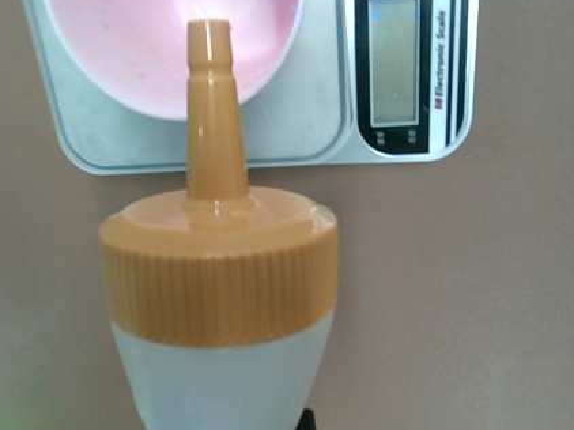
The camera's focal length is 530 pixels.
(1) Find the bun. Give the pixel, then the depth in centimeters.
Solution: Bun not found
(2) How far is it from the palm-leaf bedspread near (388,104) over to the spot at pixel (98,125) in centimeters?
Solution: Not in the image
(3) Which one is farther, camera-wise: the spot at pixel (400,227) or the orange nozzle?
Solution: The spot at pixel (400,227)
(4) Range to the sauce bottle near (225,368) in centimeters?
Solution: 9.8 cm
